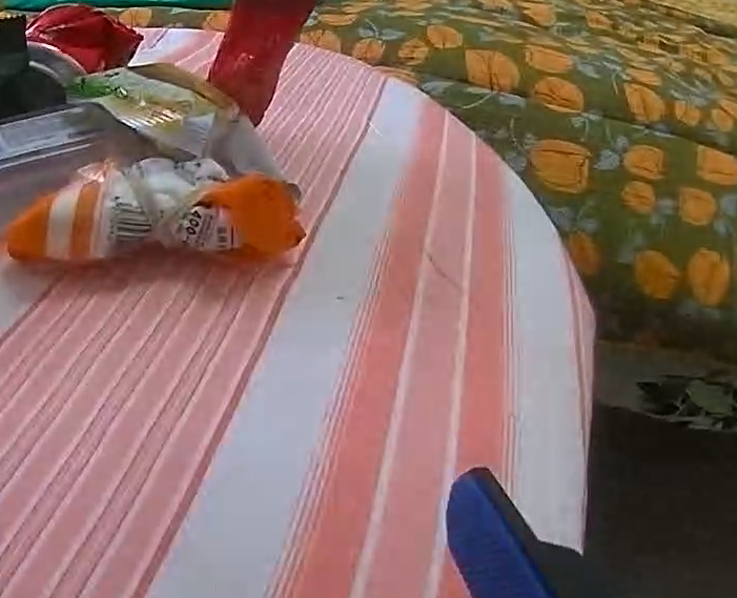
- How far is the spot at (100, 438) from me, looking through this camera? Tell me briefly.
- Roughly 16.1 centimetres from the viewpoint.
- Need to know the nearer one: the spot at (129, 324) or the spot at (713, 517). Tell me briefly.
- It looks like the spot at (129, 324) is nearer.
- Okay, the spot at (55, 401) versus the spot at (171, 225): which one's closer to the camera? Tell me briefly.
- The closer one is the spot at (55, 401).
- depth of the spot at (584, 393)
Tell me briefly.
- 21.0 centimetres.
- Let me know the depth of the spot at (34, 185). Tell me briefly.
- It's 23.1 centimetres away.
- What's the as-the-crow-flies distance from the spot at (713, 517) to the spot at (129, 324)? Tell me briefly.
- roughly 80.9 centimetres
